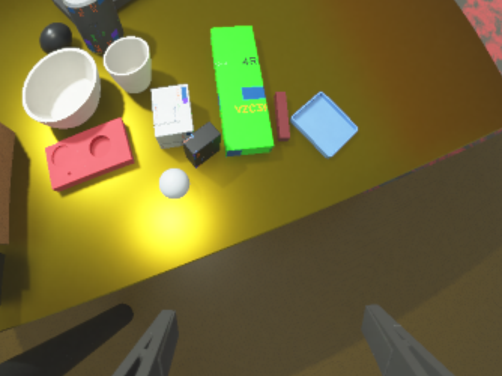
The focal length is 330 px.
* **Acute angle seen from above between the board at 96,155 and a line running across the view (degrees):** 20°
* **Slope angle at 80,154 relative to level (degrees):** 1°
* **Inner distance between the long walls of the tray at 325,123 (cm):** 6.6 centimetres
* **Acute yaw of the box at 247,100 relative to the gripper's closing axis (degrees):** 82°
